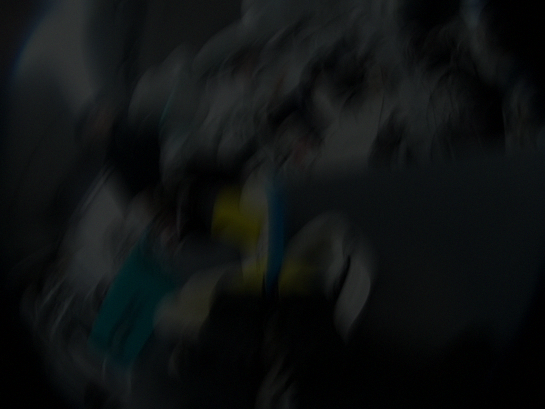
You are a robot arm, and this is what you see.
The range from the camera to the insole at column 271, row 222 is 0.1 meters.
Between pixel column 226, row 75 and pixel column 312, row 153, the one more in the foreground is pixel column 312, row 153.
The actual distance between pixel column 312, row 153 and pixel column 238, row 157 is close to 1.4 meters.
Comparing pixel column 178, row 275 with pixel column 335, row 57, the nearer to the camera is pixel column 178, row 275.
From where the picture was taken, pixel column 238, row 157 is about 1.3 meters away.
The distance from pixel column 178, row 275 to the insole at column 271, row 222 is 0.5 meters.
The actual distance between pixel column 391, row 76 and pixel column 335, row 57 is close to 1.6 meters.
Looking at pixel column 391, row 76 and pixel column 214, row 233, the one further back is pixel column 391, row 76.
